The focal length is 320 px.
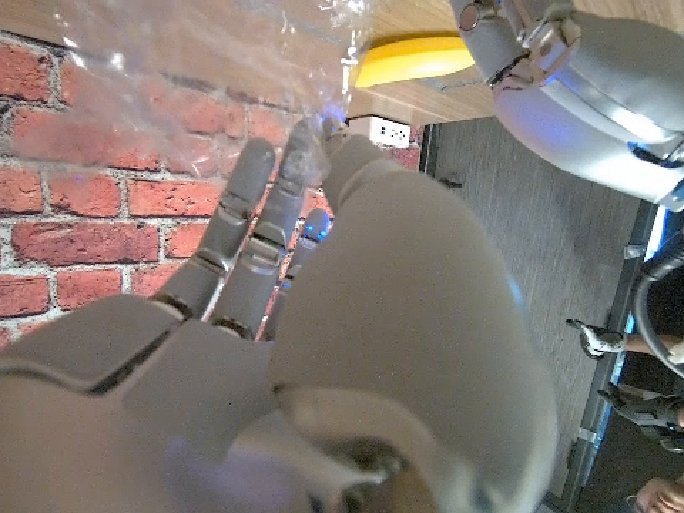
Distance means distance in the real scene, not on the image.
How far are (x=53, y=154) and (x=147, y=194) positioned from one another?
125 millimetres

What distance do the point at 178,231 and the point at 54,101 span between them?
0.753 feet

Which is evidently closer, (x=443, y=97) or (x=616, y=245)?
(x=443, y=97)

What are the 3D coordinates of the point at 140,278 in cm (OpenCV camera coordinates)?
(-34.5, 3.5, 50.3)

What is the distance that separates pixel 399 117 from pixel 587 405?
1.650 meters

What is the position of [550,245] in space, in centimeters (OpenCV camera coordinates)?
(100.3, -4.5, 167.6)

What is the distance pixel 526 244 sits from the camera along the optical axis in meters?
1.742

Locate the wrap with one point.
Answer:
(187, 64)

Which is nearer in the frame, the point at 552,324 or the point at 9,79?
the point at 9,79

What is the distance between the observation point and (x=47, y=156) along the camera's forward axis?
1.292 feet

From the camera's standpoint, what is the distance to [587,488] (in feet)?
5.281

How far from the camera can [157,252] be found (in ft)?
1.688

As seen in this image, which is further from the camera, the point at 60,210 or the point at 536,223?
the point at 536,223

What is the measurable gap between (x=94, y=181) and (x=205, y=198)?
16.9 cm

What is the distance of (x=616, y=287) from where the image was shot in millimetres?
1540

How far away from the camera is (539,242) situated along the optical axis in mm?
1708

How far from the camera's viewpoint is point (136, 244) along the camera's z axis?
48.9 cm

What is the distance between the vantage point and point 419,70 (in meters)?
0.364
